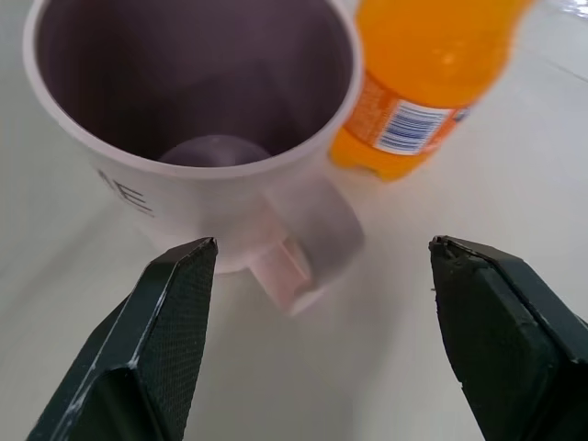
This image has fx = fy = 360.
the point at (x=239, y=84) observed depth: 5.6 inches
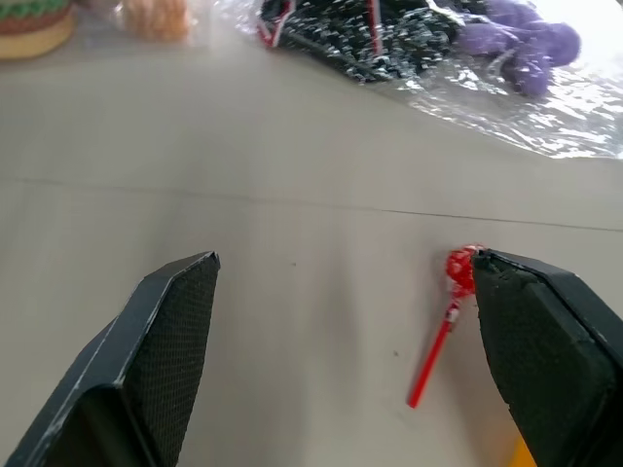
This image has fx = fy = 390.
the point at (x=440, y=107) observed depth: 10.6 inches
